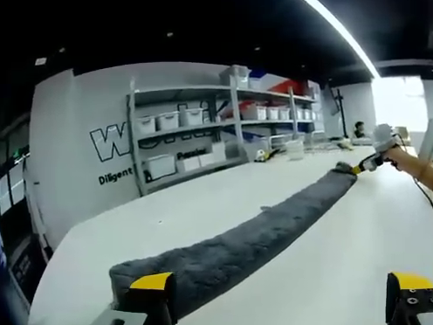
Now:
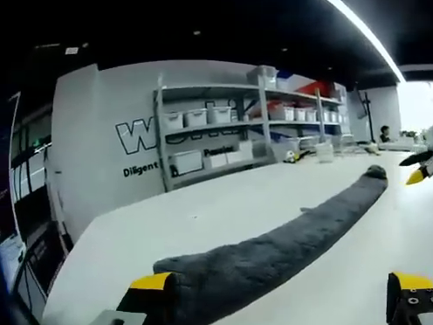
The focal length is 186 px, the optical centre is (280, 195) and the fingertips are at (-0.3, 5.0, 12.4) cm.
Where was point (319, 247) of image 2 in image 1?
[273, 247]
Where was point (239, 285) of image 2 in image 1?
[187, 289]
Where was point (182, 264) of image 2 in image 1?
[132, 268]
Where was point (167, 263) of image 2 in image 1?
[119, 268]
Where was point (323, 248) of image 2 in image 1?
[278, 247]
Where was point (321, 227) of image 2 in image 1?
[274, 226]
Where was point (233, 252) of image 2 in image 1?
[183, 255]
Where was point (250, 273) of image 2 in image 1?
[198, 276]
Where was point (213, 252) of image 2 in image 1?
[163, 256]
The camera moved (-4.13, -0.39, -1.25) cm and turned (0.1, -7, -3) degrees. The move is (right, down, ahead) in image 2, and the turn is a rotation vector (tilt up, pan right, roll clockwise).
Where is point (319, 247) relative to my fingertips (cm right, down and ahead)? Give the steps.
In image 1: (273, 247)
Lens distortion: too large to triangulate
Depth by eye ≈ 26.6 cm
Right of the camera ≈ 6.0 cm
Down from the camera ≈ 7.9 cm
From the fingertips = (right, down, depth) − fingertips = (6.0, 7.9, 26.6) − (-0.3, 5.0, 12.4) = (6.3, 2.9, 14.2) cm
Between the fingers? no
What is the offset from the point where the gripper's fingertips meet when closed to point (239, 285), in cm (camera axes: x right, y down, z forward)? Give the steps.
In image 1: (187, 289)
Lens distortion: too large to triangulate
Depth by eye ≈ 19.3 cm
Right of the camera ≈ -4.7 cm
Down from the camera ≈ 10.4 cm
From the fingertips = (right, down, depth) − fingertips = (-4.7, 10.4, 19.3) − (-0.3, 5.0, 12.4) = (-4.4, 5.4, 6.9) cm
Between the fingers? no
